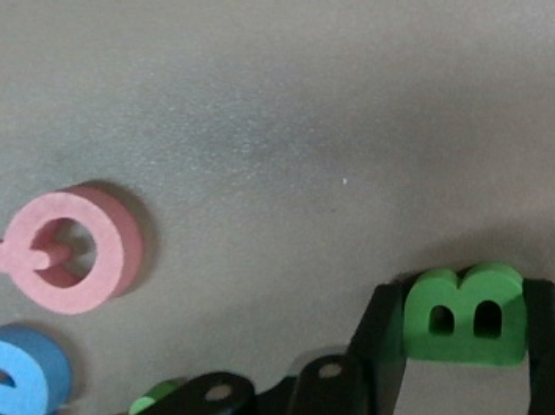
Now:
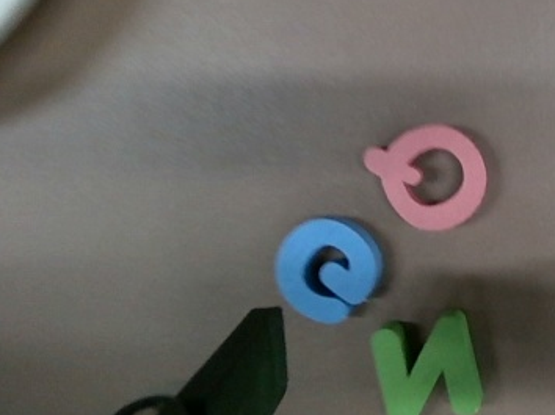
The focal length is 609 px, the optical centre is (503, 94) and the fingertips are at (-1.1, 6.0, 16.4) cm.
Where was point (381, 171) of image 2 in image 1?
[6, 267]
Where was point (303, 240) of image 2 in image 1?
out of view
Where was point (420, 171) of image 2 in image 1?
[53, 249]
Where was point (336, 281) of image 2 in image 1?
[7, 403]
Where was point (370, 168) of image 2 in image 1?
out of view
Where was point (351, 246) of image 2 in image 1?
[9, 360]
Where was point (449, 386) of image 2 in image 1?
out of view
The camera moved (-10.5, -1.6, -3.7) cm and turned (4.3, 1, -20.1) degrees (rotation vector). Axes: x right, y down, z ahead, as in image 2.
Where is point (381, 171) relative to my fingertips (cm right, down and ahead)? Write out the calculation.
In image 1: (6, 267)
Lens distortion: small
With the camera's turn undone = (6, 267) rotated by (-4.3, -1, 20.1) degrees = (-57, 129)
Shift in x = -57 − 381 = -438 px
Pixels from centre = -57 − 503 = -560 px
Depth = (focal length × move right − pixels from centre × move ahead) ÷ shift = (609 × (-10.5) − (-560) × (-3.7)) ÷ (-438) = (-6394.5 − 2072) ÷ (-438) = -8466.5 ÷ (-438) = 19.3 cm
Right of the camera = (x − centre x) × depth ÷ focal length = (381 − 503) × 19.3 ÷ 609 = -3.9 cm
Down from the camera = (y − centre y) × depth ÷ focal length = (171 − 94) × 19.3 ÷ 609 = 2.4 cm
Offset = (right, down, depth) − fingertips = (-3.9, 2.4, 19.3) − (-1.1, 6.0, 16.4) = (-2.8, -3.6, 2.9) cm
Is that point where the fingertips would close? no
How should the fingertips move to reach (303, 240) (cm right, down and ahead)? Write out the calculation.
In image 1: out of view, so can't triangulate
Depth ≈ 19.1 cm
Right of the camera = (x − centre x) × depth ÷ focal length = (303 − 503) × 19.1 ÷ 609 = -6.3 cm
Down from the camera = (y − centre y) × depth ÷ focal length = (240 − 94) × 19.1 ÷ 609 = 4.6 cm
Offset = (right, down, depth) − fingertips = (-6.3, 4.6, 19.1) − (-1.1, 6.0, 16.4) = (-5.2, -1.4, 2.7) cm
Is that point where the fingertips would close? no
